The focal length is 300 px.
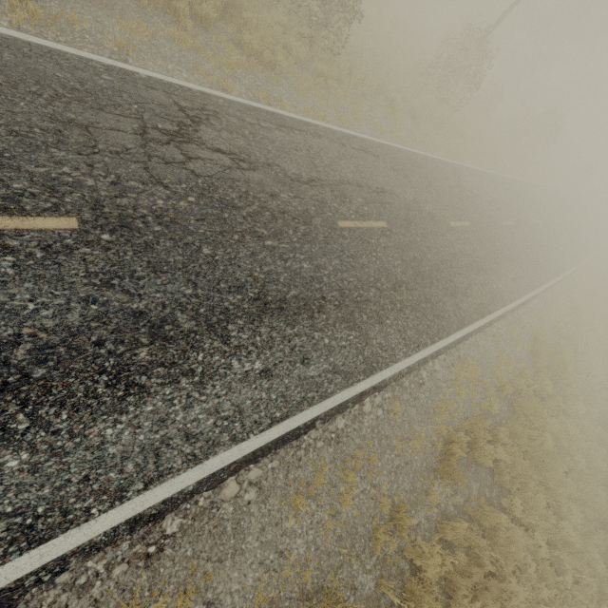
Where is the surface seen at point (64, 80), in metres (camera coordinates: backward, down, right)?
(-4.95, -3.64, -3.90)

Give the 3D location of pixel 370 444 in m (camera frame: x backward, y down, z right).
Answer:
(-5.66, 2.61, 1.25)

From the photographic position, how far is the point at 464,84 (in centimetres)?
1727

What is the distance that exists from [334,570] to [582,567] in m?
7.94

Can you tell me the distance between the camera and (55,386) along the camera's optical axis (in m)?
3.37

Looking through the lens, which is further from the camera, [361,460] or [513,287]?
[513,287]

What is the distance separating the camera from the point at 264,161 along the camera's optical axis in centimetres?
685

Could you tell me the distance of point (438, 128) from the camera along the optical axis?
16.3 meters

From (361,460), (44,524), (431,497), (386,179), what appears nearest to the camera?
(44,524)

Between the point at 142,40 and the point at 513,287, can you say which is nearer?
the point at 142,40

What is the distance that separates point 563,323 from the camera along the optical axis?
49.1 ft

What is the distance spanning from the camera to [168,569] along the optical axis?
11.3ft

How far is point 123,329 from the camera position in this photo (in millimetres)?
3945

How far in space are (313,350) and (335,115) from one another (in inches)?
340

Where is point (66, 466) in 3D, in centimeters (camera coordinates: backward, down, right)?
(-320, 171, -250)

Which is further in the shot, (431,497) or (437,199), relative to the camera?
(437,199)

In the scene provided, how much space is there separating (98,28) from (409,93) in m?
14.1

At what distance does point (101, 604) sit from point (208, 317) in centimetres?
330

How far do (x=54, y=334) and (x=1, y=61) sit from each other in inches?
172

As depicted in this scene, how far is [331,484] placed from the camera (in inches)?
196

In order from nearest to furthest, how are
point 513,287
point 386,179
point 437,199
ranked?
point 386,179
point 437,199
point 513,287
